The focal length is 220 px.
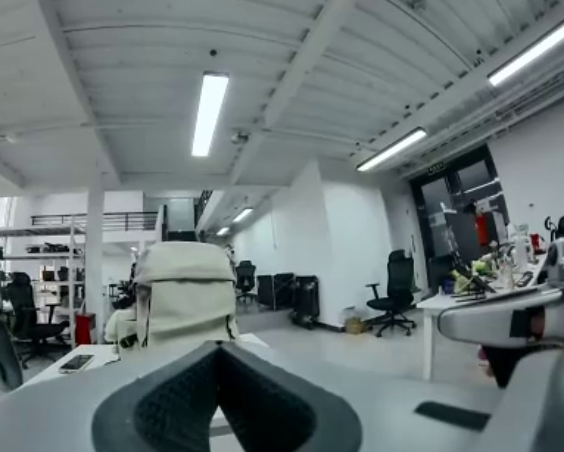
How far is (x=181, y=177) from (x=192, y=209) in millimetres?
1271

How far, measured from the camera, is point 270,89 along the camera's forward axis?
86.87 inches

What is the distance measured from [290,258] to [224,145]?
245.4cm

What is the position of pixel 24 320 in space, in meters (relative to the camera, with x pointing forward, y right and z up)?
(1.310, -2.885, -1.121)

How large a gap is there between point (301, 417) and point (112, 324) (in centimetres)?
67.4

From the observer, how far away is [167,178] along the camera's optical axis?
11.254 ft

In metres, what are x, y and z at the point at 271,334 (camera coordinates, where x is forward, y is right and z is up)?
(3.345, -0.101, -1.730)

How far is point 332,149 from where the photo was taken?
12.503ft

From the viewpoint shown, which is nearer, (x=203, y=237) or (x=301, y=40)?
(x=301, y=40)

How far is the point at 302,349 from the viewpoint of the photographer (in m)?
2.653

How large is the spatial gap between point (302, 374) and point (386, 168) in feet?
17.387

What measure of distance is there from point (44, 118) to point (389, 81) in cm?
389.9

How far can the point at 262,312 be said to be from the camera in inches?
152.17

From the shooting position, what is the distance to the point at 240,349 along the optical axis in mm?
92

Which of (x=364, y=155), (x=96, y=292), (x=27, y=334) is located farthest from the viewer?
(x=364, y=155)

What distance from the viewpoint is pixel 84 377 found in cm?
4.7

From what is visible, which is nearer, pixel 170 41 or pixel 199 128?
pixel 170 41

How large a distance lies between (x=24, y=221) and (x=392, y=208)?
7.240 meters

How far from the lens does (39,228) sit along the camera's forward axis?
1900 millimetres

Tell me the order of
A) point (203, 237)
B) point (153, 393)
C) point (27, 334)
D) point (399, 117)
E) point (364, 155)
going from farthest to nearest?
point (203, 237)
point (364, 155)
point (399, 117)
point (27, 334)
point (153, 393)

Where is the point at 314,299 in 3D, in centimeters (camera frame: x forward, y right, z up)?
(366.0, 56.6, -120.4)

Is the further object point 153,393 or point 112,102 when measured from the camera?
point 112,102

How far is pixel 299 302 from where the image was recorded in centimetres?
387.6
